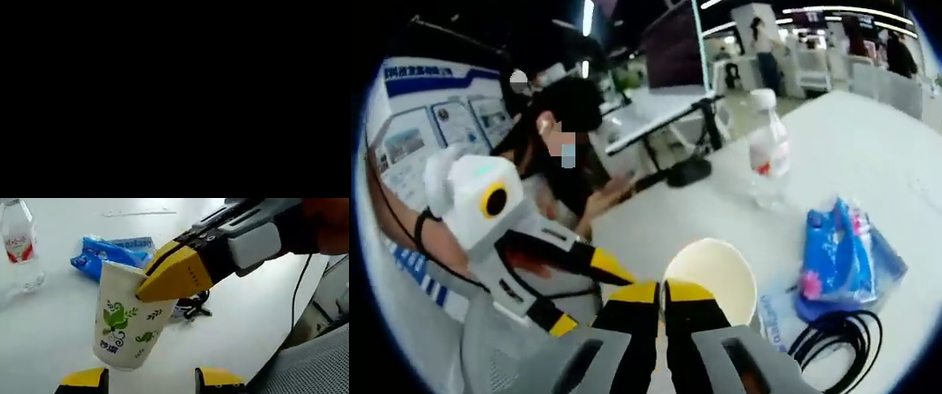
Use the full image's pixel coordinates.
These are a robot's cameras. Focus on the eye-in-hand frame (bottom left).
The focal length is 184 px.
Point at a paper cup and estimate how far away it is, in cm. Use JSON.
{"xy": [128, 318], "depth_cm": 13.5}
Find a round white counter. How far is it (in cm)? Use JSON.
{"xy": [25, 351], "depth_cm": 18.5}
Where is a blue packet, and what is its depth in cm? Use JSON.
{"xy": [116, 250], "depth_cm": 31.4}
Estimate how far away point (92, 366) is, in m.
0.194
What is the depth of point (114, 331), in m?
0.142
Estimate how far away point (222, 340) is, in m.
0.252
